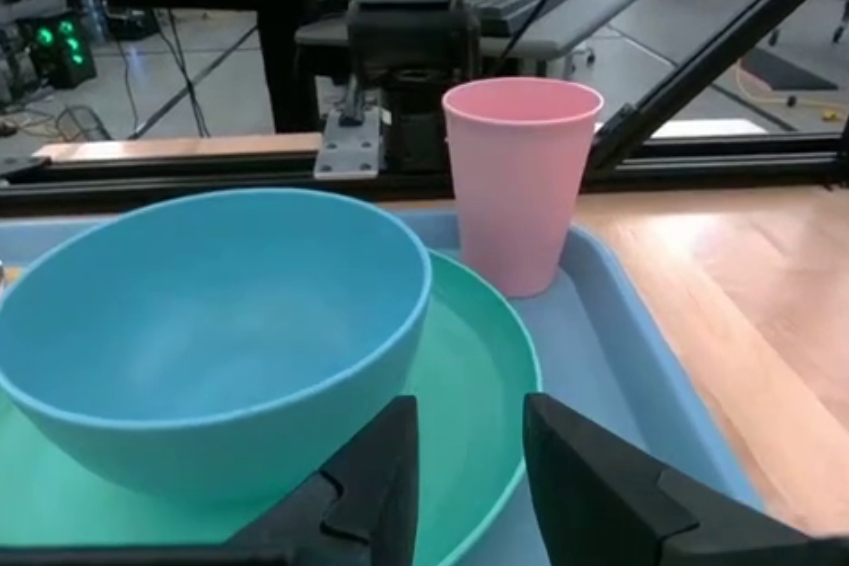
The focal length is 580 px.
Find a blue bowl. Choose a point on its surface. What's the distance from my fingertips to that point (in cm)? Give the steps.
Where the fingertips would meet: at (464, 414), depth ≈ 11.0 cm
Blue bowl: at (200, 340), depth ≈ 26.4 cm
Forward = object depth - fingertip depth = 26.4 - 11.0 = 15.4 cm
Right of the fingertips ≈ -10.6 cm
Down from the fingertips ≈ -0.6 cm
Distance = √(forward² + right² + down²) = √(15.4² + (-10.6)² + (-0.6)²) = 18.7 cm
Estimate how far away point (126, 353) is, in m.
0.240
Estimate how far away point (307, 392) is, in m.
0.158
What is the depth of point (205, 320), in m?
0.265
